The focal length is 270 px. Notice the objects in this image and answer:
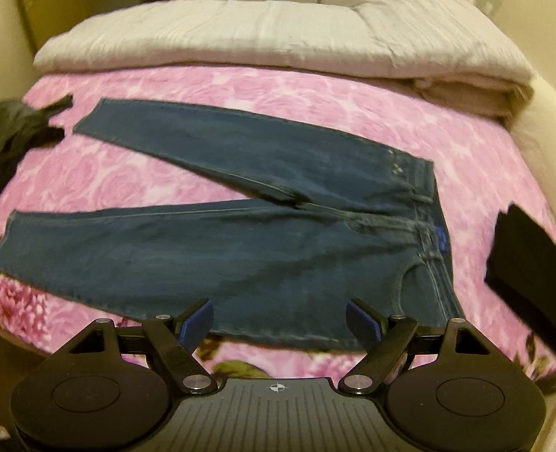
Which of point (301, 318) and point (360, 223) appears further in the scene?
point (360, 223)

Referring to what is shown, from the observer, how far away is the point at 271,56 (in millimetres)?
684

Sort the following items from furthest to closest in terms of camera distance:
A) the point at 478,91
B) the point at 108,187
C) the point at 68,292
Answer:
the point at 478,91 > the point at 108,187 > the point at 68,292

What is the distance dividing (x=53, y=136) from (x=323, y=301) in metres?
0.765

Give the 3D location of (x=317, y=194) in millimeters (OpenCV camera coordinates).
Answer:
(66, -53, 457)

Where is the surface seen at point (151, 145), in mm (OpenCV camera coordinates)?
(-270, -174, 528)

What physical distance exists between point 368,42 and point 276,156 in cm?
52.7

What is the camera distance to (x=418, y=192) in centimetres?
48.9

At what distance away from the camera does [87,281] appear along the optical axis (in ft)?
1.181

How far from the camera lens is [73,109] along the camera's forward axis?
612mm

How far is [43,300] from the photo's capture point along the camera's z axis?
33.5 centimetres

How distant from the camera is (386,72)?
687 mm

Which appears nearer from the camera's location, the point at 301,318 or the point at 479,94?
the point at 301,318

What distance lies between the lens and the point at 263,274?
0.387m

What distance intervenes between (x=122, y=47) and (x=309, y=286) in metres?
0.919

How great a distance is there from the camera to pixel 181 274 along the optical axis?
382 mm

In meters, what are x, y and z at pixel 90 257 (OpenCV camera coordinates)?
(-0.315, 0.051, 0.380)

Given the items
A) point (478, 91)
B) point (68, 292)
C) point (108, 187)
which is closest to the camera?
point (68, 292)

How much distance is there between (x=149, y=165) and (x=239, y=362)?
16.20 inches

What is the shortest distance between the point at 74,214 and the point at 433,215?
2.288ft

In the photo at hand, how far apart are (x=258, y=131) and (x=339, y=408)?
0.573m

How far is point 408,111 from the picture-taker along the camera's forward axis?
0.670 m
